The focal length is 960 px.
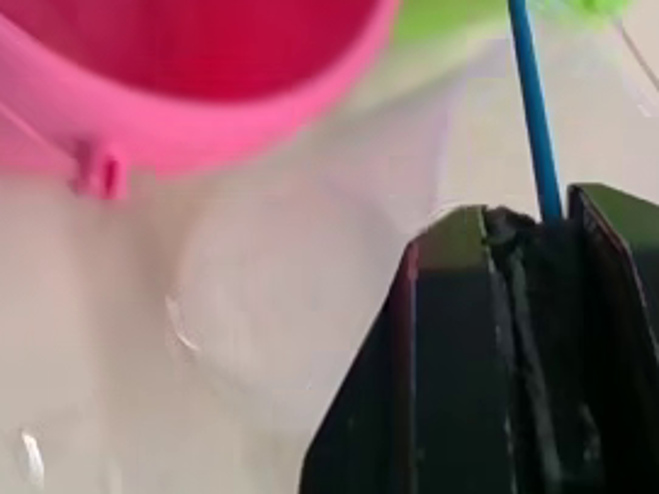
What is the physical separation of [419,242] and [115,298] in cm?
18.3

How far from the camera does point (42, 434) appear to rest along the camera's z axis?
0.776 ft

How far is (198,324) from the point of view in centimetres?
26.1

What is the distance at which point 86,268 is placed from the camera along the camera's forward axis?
0.248m

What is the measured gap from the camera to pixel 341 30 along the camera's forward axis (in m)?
0.210

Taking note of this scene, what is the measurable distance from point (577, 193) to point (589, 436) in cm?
2.6

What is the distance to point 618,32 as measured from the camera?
39.6 centimetres

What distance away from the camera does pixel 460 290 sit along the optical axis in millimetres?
71

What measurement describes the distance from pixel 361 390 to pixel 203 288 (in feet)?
0.652

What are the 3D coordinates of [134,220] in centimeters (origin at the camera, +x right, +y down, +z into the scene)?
(-5.0, -0.7, 25.7)

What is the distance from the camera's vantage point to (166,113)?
0.594ft

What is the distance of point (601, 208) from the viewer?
0.078 meters

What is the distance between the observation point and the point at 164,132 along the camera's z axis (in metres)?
0.184

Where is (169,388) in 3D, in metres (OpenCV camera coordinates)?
(-0.040, 0.036, 0.254)

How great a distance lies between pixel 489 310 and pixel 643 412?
1.3cm

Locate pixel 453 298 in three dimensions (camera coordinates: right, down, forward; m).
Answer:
(0.009, 0.004, 0.070)
